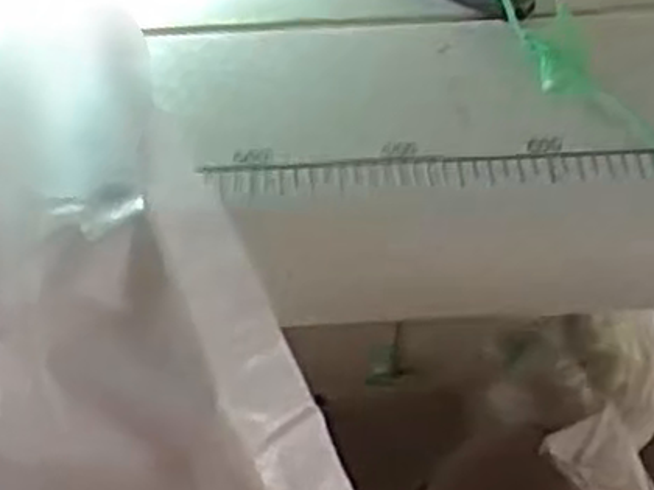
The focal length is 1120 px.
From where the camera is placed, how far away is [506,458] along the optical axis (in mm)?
545

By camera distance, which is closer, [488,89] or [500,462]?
[488,89]

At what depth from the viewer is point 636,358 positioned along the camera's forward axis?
53.2 cm

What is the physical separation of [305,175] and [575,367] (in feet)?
0.704

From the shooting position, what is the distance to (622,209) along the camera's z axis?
379 mm

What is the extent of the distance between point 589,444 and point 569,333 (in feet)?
0.170

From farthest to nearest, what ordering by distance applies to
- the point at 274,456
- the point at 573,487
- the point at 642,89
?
the point at 573,487 → the point at 642,89 → the point at 274,456

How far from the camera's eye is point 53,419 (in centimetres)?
36.2

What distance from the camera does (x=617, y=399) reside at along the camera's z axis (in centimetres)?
53.1

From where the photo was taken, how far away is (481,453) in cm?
55.8

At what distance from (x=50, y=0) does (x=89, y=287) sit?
121 millimetres

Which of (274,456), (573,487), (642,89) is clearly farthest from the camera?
(573,487)

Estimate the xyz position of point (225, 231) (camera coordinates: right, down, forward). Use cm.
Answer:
(-3.3, -0.5, 36.0)

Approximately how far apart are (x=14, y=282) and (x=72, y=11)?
116 millimetres

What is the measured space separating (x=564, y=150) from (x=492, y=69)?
3.9 cm

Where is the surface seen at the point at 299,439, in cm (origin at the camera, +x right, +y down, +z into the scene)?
(-0.9, 6.2, 36.2)

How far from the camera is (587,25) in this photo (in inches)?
16.23

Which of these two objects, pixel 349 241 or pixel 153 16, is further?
pixel 153 16

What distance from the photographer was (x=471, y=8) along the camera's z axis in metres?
0.416

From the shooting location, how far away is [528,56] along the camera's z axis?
0.398 meters

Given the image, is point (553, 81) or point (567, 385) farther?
point (567, 385)

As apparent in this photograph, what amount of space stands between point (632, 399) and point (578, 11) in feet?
0.656

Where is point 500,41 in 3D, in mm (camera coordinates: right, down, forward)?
(61, -72, 401)
